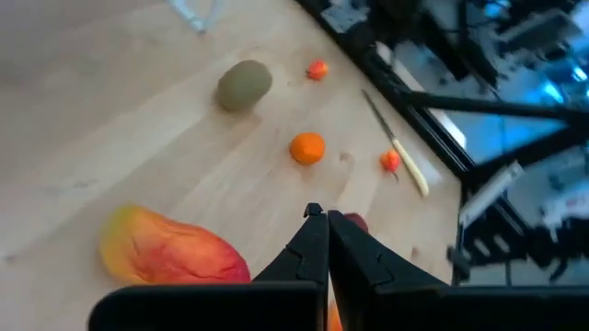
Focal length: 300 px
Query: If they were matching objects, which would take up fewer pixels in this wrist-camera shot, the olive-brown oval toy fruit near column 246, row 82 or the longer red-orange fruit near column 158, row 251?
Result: the olive-brown oval toy fruit
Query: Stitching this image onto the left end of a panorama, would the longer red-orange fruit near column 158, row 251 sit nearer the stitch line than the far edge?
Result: no
